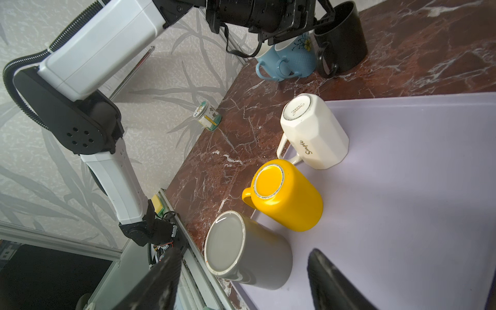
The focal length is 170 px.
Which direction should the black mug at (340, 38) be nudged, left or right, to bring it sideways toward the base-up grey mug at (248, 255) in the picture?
left
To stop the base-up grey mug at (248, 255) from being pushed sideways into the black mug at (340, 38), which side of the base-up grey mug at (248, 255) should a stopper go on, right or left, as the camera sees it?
right
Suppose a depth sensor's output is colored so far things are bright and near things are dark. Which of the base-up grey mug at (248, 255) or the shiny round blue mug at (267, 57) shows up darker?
the base-up grey mug
